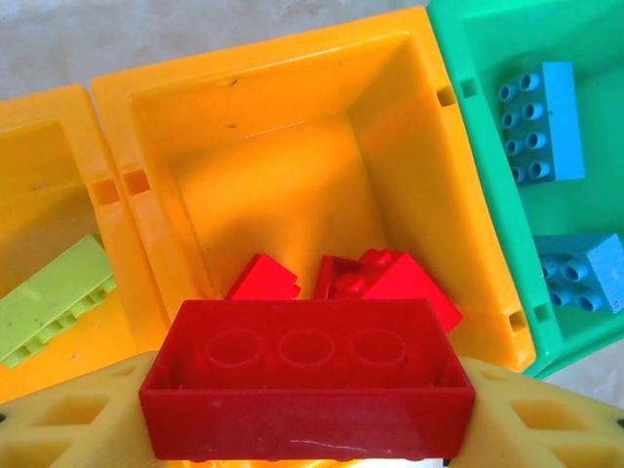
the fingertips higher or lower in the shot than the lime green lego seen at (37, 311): Lower
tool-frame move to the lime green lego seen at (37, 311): 10.8 cm to the left / 2.1 cm down / 5.3 cm forward
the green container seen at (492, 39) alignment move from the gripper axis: 8.3 cm to the right / 7.7 cm up
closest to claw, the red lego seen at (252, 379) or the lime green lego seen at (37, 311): The red lego
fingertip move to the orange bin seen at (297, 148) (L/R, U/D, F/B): 0.6 cm to the left / 2.4 cm up / 13.6 cm forward
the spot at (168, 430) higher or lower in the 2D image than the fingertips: Lower
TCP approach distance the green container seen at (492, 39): 12.5 cm
